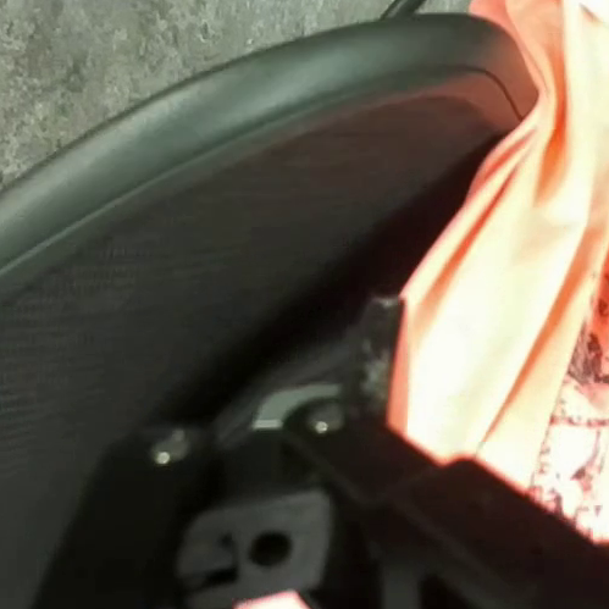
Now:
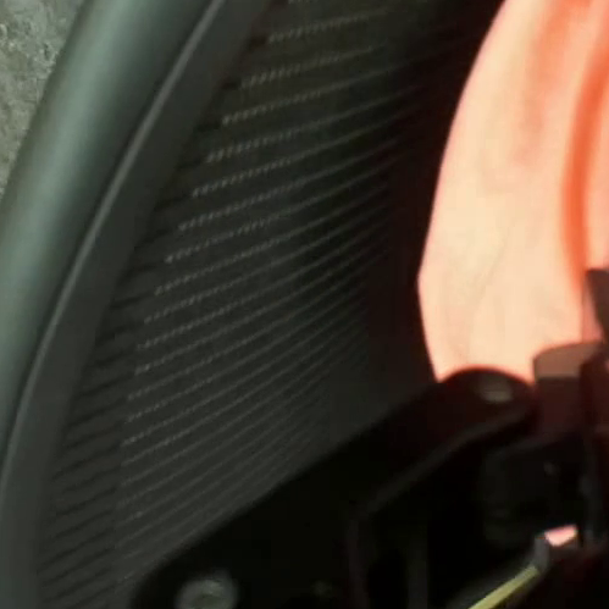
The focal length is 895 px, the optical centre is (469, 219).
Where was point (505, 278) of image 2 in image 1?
hidden
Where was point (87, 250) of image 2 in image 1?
out of view
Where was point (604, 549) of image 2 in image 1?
on the gripper
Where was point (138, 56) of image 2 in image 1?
out of view
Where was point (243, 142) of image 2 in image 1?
[41, 299]
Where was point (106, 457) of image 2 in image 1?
out of view
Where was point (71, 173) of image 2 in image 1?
out of view
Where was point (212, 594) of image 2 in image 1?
on the gripper
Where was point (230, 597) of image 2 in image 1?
on the gripper
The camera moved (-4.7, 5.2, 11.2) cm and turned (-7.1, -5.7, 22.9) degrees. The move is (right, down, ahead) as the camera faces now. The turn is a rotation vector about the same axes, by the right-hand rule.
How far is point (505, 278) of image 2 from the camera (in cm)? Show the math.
Same point in image 1: hidden, so can't triangulate
Depth ≈ 17.6 cm
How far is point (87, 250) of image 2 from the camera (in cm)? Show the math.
Same point in image 1: out of view, so can't triangulate
Depth ≈ 17.7 cm
